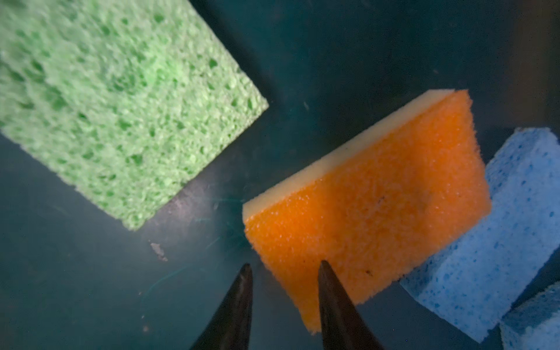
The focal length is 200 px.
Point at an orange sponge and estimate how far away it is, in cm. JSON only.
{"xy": [372, 205], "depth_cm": 8.9}
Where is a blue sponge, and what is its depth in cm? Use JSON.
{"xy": [500, 257], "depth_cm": 12.5}
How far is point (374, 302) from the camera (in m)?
0.13
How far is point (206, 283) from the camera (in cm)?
10.6
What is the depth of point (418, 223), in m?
0.10
